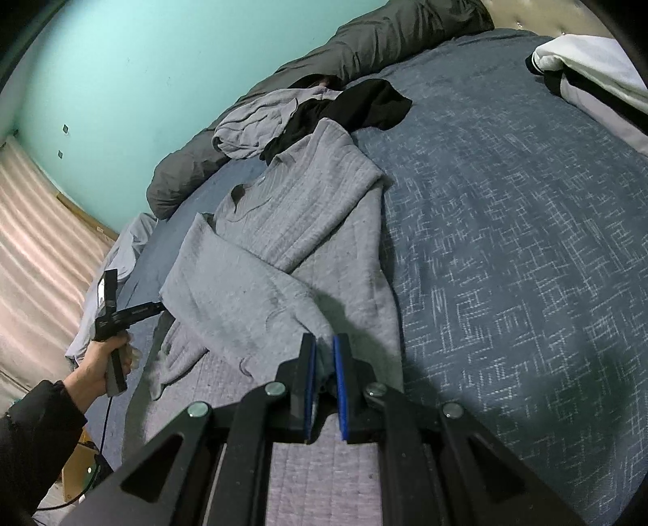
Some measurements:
### Point (416,231) is it farther from camera than point (327,180)?
no

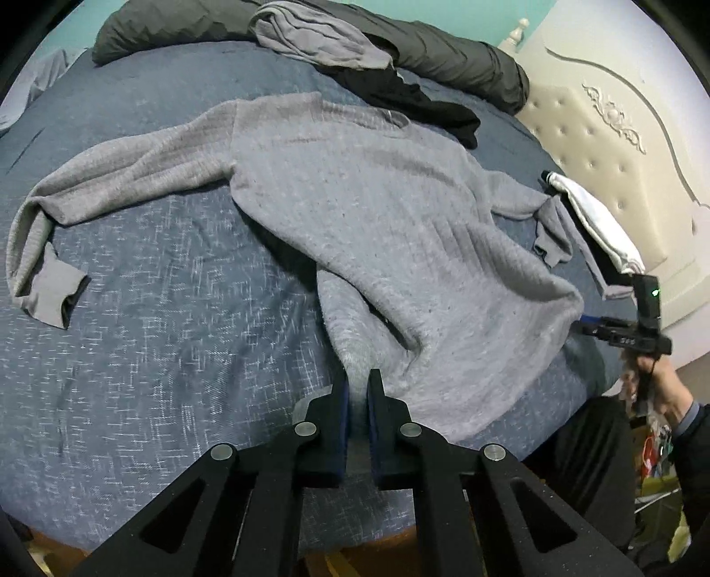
### Point (279,180) is it farther from camera than point (528,172)?
no

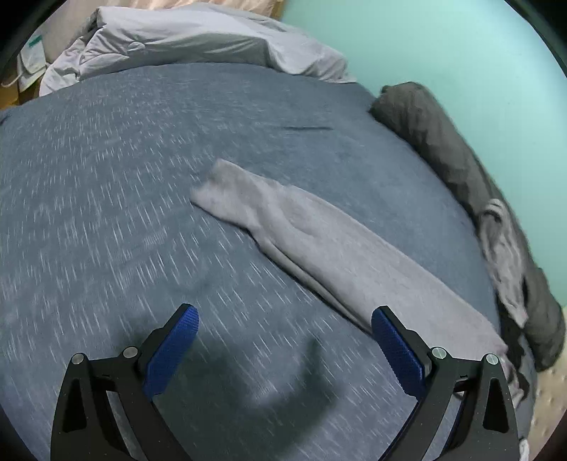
### Point (110,287) is it farther from camera than point (326,401)?
no

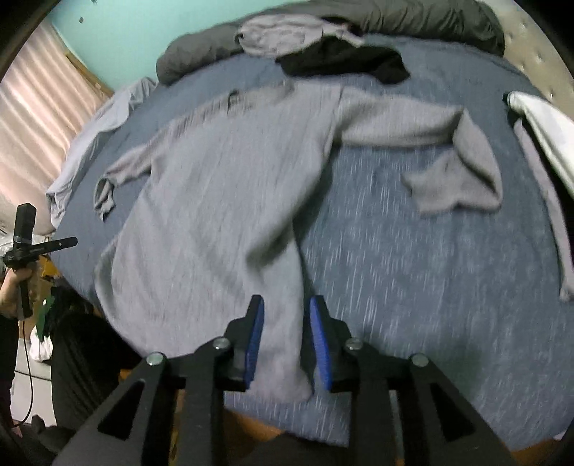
### Point (384,296) is it farther from camera than point (145,181)?
no

